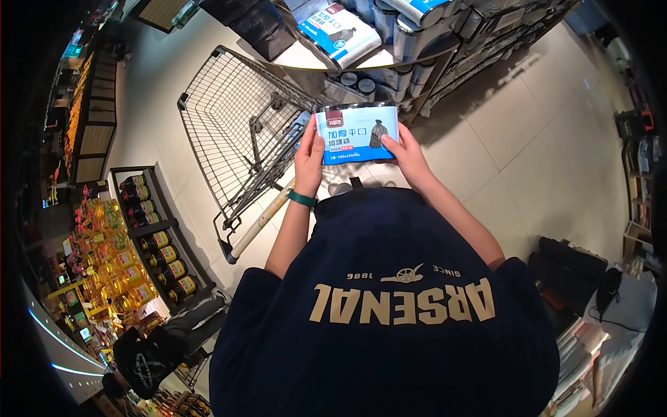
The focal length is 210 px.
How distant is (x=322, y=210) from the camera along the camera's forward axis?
55.5 centimetres

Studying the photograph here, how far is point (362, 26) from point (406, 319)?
0.48 metres

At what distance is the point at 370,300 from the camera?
0.22 m

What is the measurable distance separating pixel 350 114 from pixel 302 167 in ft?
0.44

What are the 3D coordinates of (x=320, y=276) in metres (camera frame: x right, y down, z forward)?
(-0.030, 0.091, 0.283)

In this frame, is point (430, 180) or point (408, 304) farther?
point (430, 180)

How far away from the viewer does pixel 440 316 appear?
0.615 ft

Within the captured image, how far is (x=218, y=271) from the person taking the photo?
1614 mm

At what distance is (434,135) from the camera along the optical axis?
1.22 m

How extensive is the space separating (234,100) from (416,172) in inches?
40.80

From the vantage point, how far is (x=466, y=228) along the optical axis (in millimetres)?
329

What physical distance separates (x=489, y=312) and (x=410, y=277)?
11.1 centimetres

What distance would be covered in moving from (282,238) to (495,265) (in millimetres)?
416

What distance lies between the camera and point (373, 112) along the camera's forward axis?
0.37m

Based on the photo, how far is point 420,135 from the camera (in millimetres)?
1222

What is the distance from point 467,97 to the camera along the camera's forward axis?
108.0cm

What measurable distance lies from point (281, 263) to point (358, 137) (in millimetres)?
279

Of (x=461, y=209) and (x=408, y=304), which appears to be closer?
(x=408, y=304)

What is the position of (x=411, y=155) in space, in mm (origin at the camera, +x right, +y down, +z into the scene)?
(130, -101, 376)

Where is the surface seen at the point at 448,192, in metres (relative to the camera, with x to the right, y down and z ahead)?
(0.199, -0.032, 0.363)

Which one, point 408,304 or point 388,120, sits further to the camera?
point 388,120
